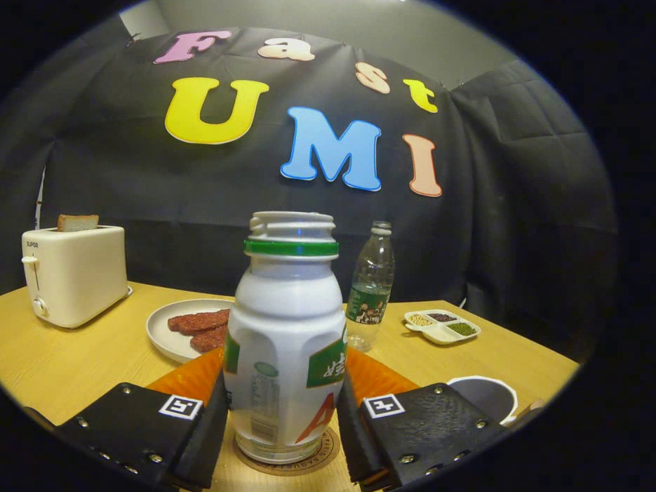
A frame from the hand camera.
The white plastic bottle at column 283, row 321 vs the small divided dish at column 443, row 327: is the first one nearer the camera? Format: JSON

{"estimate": true}

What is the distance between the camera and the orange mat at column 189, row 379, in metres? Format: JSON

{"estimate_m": 0.078}

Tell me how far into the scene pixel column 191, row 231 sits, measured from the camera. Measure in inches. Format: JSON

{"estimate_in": 22.0}

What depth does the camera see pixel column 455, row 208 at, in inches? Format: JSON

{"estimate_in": 33.4}

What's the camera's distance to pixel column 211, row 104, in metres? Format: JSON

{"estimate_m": 0.538}

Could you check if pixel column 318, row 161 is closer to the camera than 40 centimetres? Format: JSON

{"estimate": false}

